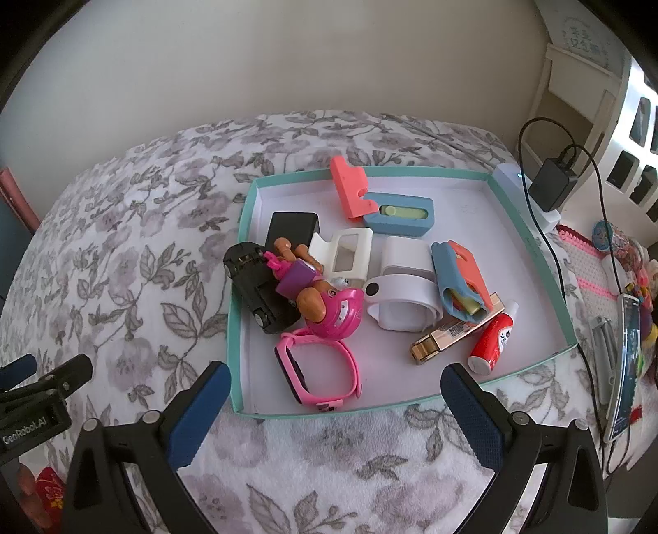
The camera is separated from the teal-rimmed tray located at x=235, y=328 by 17.6 cm.
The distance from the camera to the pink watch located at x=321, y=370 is 18.0 cm.
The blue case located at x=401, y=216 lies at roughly 22.6 cm from the camera.
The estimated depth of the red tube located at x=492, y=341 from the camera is 16.0 cm.
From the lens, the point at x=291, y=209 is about 26.0 cm away.
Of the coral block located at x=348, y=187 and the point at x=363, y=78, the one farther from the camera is the point at x=363, y=78.
